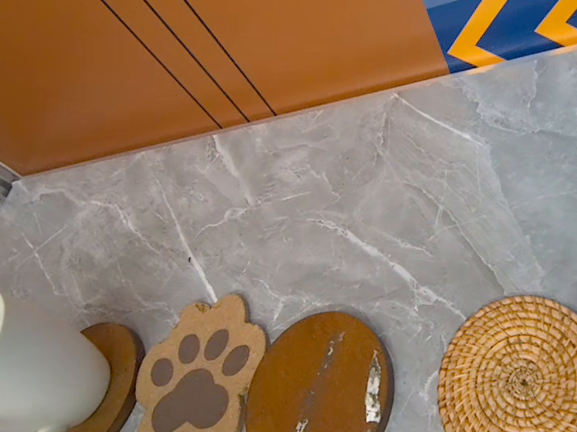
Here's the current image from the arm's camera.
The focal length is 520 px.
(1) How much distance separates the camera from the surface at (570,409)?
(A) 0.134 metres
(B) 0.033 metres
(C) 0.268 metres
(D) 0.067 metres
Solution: (C)
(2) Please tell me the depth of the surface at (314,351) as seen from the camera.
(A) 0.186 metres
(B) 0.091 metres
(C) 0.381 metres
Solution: (C)
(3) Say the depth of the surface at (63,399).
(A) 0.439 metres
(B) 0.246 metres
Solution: (A)
